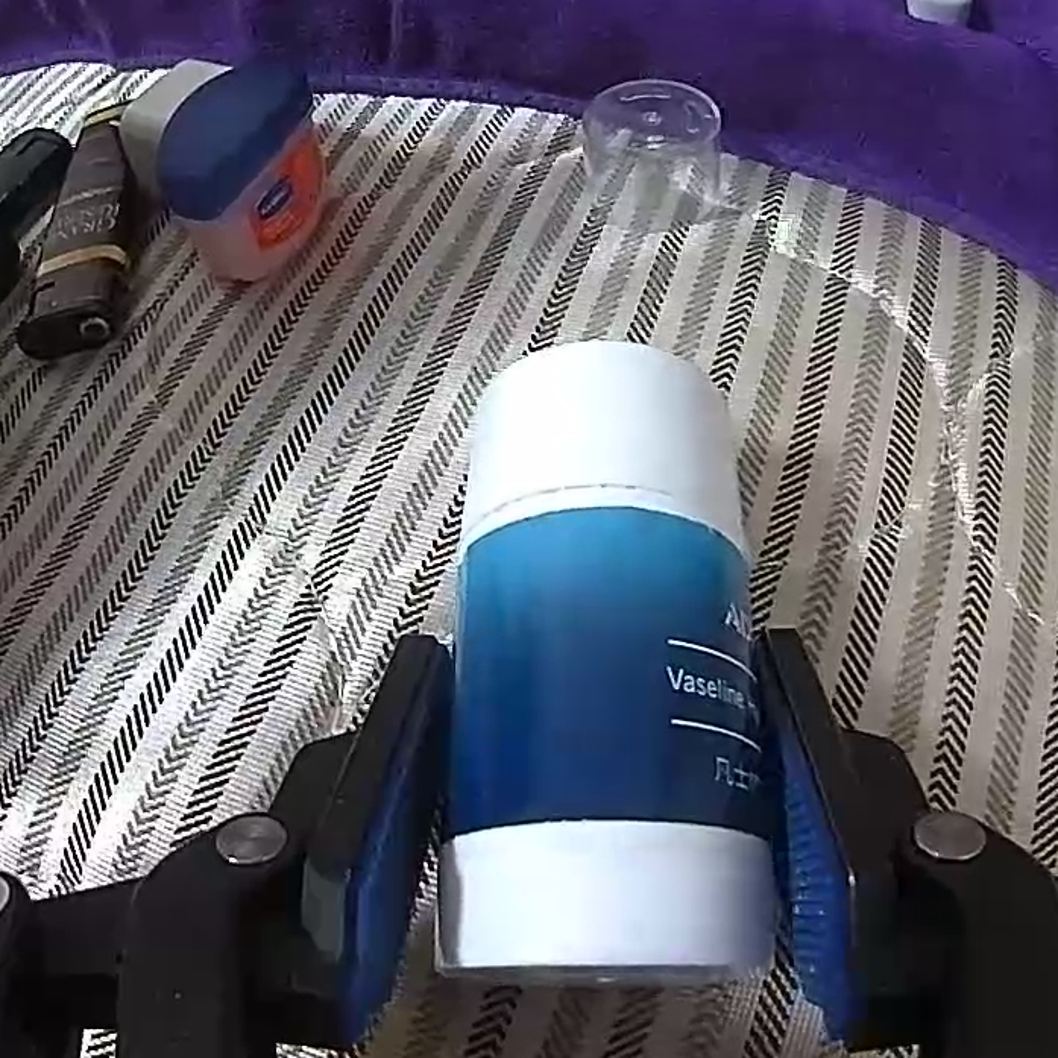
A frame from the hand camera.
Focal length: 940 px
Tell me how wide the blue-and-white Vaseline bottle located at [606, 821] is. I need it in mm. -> 31 mm.
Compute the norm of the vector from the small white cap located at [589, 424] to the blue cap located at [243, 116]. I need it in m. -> 0.09 m.
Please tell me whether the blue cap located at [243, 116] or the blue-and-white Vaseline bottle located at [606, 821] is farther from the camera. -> The blue cap.
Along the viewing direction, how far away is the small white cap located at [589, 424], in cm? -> 11 cm.
